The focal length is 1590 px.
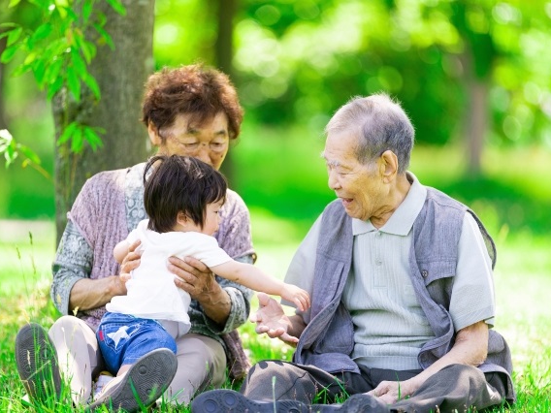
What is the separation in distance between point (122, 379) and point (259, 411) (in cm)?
57

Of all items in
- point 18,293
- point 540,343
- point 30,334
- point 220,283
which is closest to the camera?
point 30,334

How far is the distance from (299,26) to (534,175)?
5704 mm

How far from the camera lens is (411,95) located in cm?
4964

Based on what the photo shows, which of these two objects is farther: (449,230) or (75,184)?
(75,184)

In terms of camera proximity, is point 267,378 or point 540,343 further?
point 540,343

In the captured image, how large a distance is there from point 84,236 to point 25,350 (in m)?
1.35

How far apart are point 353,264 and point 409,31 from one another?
85.0ft

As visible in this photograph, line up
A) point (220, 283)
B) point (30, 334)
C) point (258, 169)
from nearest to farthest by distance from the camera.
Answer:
point (30, 334)
point (220, 283)
point (258, 169)

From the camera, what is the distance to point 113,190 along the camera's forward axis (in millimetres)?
7535

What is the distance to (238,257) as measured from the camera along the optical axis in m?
7.31

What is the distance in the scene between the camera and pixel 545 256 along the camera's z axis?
18291 mm

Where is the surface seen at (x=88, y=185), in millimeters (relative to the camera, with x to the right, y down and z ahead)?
(-895, -100, 7593)

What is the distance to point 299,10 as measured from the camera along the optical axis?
88.5ft

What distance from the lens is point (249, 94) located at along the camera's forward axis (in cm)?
5391

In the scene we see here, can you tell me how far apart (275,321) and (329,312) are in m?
0.24

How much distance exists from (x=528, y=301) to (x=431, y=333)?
5.87 m

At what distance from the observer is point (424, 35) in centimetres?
3121

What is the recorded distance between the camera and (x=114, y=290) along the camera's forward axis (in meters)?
6.97

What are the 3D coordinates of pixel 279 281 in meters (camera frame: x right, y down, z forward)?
(0.02, 0.30, 6.31)

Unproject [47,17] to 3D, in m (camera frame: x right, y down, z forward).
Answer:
(-1.18, -0.97, 8.15)

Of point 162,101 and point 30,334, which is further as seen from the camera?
point 162,101

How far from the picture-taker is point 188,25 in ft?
85.6
